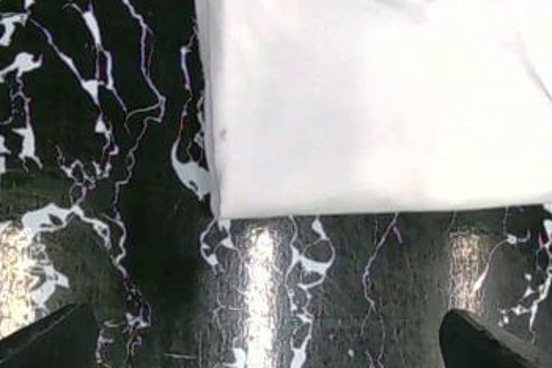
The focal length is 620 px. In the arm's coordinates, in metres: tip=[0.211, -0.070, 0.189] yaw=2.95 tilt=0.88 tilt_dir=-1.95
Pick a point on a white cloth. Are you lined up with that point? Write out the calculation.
White cloth: at (393, 44)
Spot straight below the gripper: (193, 281)
Gap right in the picture ~ 0.096 m
Gap up in the picture ~ 0.123 m
Picture right, in the arm's axes = (cos(yaw), sin(yaw)) = (cos(2.95), sin(2.95)) = (-0.982, 0.190)
Picture up, in the arm's axes = (-sin(yaw), cos(yaw)) = (-0.190, -0.982)
Move = gap right * picture right + gap up * picture up = 0.096 * (-0.982, 0.190) + 0.123 * (-0.190, -0.982) = (-0.118, -0.103) m
Goal = tip + move = (0.211, -0.070) + (-0.118, -0.103) = (0.093, -0.173) m
Length of the move = sqrt((-0.118)**2 + (-0.103)**2) = 0.157 m
Lined up (within 0.02 m)? 0.157 >= 0.02, so no
